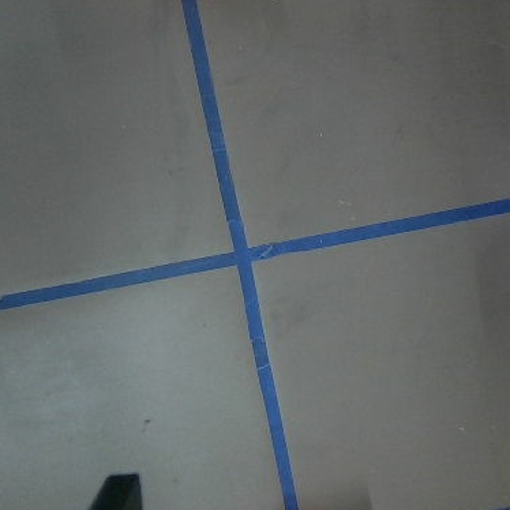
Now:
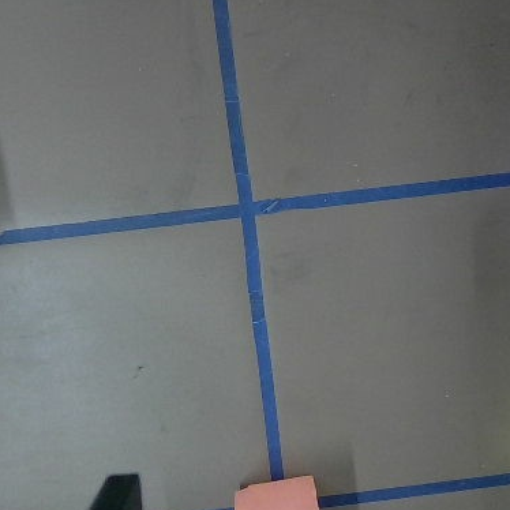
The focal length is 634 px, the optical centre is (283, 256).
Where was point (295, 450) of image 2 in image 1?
[310, 493]
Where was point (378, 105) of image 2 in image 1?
[368, 142]
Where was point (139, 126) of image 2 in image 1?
[128, 181]
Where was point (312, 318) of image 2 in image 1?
[318, 360]
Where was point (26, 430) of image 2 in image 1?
[40, 490]
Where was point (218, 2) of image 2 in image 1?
[197, 51]
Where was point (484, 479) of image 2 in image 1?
out of view
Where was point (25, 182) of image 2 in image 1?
[19, 245]
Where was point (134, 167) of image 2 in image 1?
[126, 222]
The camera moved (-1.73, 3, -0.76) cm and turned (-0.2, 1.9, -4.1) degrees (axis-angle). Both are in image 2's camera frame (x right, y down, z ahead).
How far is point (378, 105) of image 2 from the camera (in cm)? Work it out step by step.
Same point in image 1: (368, 142)
Lens distortion: small
Without the rotation = (368, 142) rotated by (0.2, -1.9, 4.1) degrees = (355, 146)
Parallax in y = 146 - 105 = 41 px
Pixels from centre = 146 - 256 = -110 px
Depth = (focal length × move down - pixels from centre × move ahead) / parallax = (634 × 3 - (-110) × (-0.76)) / 41 = (1902 - 83.6) / 41 = 1818.4 / 41 = 44.4 cm
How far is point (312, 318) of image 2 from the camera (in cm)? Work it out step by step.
Same point in image 1: (318, 360)
Lens distortion: small
Without the rotation = (318, 360) rotated by (0.2, -1.9, 4.1) degrees = (290, 359)
Parallax in y = 359 - 318 = 41 px
Pixels from centre = 359 - 256 = 103 px
Depth = (focal length × move down - pixels from centre × move ahead) / parallax = (634 × 3 - 103 × (-0.76)) / 41 = (1902 - (-78.28)) / 41 = 1980.28 / 41 = 48.3 cm
